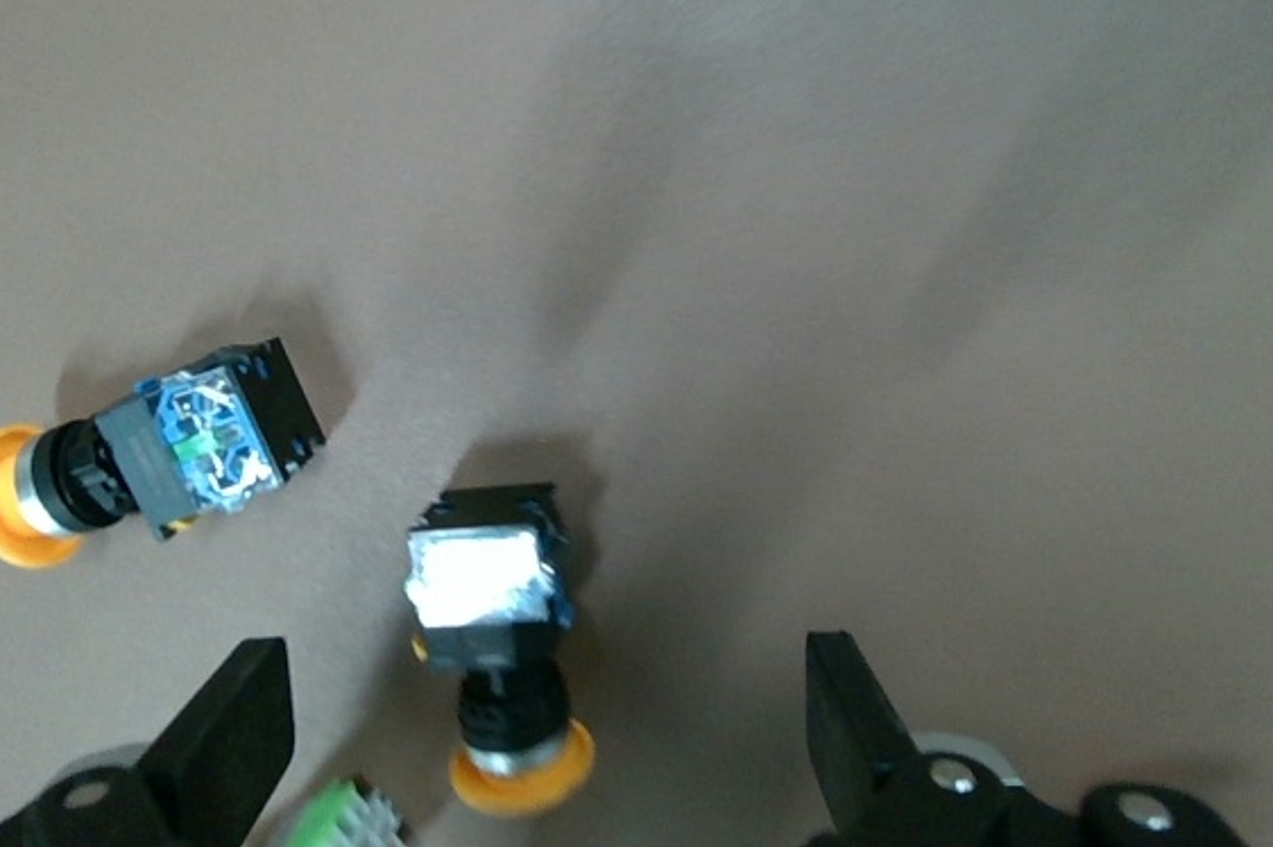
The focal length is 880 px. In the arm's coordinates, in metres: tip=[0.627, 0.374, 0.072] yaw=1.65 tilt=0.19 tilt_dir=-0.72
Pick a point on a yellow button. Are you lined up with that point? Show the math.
Yellow button: pixel (494, 655)
Going straight down, the gripper lands at: (601, 488)
Offset right in the image ≈ -0.023 m
Offset up in the image ≈ -0.032 m
Image right, in the arm's axes = (cos(yaw), sin(yaw)) = (cos(1.65), sin(1.65)) = (-0.079, 0.997)
Image up, in the arm's axes = (-sin(yaw), cos(yaw)) = (-0.997, -0.079)
Move = offset right · image right + offset up · image up = -0.023 · (-0.079, 0.997) + (-0.032) · (-0.997, -0.079) = (0.034, -0.020) m
Goal = tip + move = (0.627, 0.374) + (0.034, -0.020) = (0.661, 0.354) m
Length of the move = √(0.034² + (-0.020)²) = 0.039 m
Lined up (within 0.02 m)? 0.039 ≥ 0.02, so no
